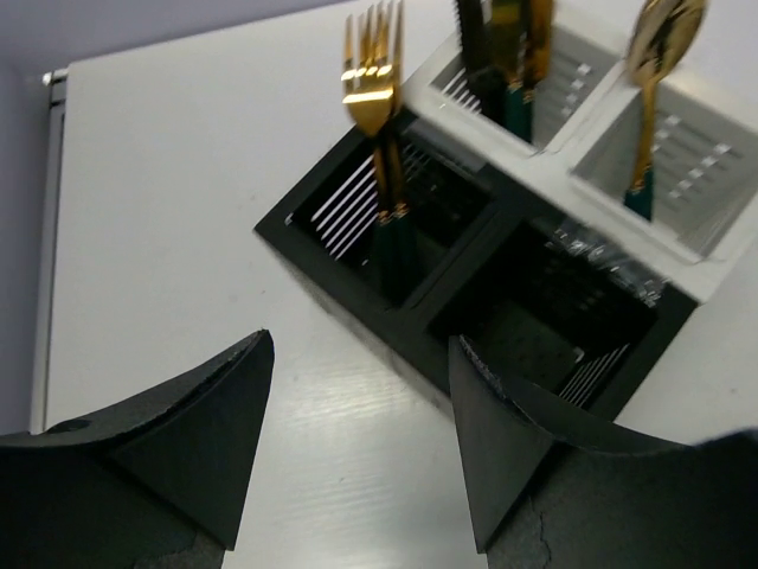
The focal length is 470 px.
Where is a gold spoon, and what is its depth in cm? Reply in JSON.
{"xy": [667, 29], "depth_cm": 21.6}
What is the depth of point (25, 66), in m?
0.463
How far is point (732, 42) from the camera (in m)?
0.391
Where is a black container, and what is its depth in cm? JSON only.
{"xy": [548, 317], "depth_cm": 30.4}
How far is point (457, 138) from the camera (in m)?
0.245
